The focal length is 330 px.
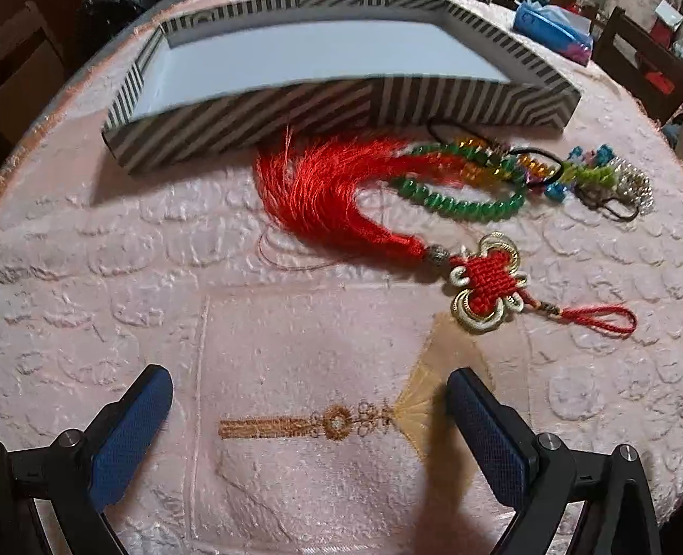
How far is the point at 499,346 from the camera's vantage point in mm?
123

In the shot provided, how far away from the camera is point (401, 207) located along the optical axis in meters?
0.154

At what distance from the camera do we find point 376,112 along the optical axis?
17.0 cm

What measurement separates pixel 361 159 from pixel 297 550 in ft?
0.573

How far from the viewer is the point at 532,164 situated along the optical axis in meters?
0.159

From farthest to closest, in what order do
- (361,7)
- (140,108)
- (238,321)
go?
(361,7) > (140,108) > (238,321)

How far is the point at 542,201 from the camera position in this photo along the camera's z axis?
16.6cm

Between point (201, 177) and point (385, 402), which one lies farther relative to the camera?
point (201, 177)

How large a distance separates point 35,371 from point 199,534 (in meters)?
0.109

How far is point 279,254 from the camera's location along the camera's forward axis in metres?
0.138

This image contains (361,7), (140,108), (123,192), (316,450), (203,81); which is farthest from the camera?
(361,7)

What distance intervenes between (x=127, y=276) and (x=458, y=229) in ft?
0.516

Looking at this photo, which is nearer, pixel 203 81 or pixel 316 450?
pixel 316 450

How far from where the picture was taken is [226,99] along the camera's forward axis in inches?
5.42

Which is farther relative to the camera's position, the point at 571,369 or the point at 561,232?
the point at 561,232

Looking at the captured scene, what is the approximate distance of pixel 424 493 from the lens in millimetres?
95

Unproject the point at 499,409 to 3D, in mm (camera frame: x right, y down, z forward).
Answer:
(48, 38, 84)

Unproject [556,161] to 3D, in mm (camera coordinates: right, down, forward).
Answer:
(152, -80, 183)

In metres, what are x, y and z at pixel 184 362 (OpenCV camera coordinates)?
(-0.060, 0.033, 0.113)

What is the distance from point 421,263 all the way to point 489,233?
4.2 cm

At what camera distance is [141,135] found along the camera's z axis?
13.7 cm

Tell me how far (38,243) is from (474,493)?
256 millimetres

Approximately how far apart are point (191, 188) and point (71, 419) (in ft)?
0.423
